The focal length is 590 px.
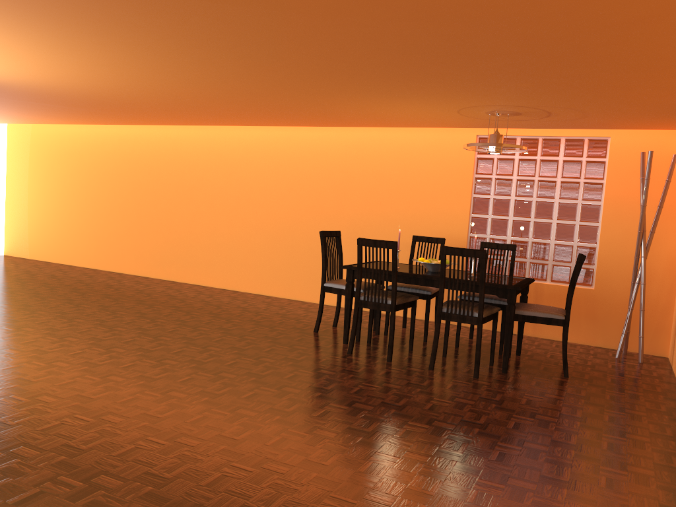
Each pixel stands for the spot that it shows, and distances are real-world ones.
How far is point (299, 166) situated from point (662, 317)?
3536mm

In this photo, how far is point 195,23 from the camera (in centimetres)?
243

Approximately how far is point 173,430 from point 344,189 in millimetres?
3632

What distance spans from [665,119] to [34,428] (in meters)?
3.97

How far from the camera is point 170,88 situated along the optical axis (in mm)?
3996

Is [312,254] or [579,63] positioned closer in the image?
[579,63]

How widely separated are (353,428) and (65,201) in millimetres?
6145

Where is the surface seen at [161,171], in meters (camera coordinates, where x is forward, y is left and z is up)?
(6.76, 2.04, 0.94)

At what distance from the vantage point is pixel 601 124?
13.7 feet

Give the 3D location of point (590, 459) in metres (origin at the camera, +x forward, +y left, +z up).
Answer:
(2.51, -1.08, -0.88)

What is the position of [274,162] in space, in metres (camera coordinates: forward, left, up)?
(6.10, 0.66, 0.95)

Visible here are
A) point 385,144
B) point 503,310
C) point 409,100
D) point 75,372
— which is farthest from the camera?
point 385,144

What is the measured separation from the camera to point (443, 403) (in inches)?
122

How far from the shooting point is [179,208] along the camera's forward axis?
6.67m

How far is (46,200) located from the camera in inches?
300

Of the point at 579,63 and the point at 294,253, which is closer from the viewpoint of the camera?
the point at 579,63

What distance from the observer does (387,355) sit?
3885mm

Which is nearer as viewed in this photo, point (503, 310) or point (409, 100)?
point (409, 100)

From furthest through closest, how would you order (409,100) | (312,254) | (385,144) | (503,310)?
(312,254) → (385,144) → (503,310) → (409,100)

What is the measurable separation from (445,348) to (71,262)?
536 cm

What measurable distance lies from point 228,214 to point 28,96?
7.33ft

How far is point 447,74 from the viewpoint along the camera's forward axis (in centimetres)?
300

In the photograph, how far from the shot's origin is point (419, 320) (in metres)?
5.43
